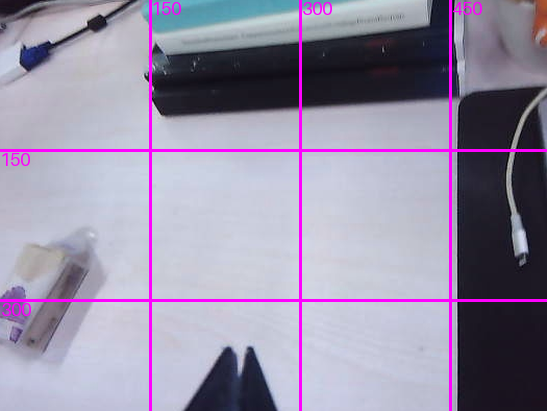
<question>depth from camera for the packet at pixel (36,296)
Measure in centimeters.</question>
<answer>37.7 cm</answer>
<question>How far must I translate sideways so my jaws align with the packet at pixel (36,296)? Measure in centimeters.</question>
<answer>19.3 cm left</answer>
